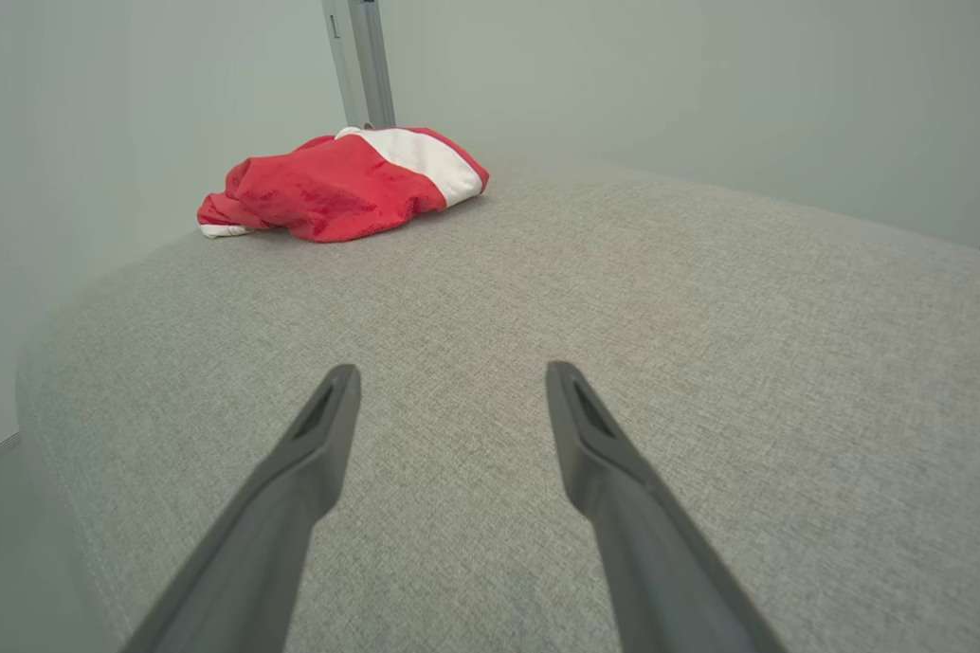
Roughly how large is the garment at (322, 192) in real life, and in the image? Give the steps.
Physical size ≈ 23.3 cm
Edge pixels: (202, 230), (462, 149)
Apparent size = √((462 − 202)² + (230 − 149)²) = 272 px
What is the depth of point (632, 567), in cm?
6.8
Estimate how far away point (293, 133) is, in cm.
83.7
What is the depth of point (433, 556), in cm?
17.1
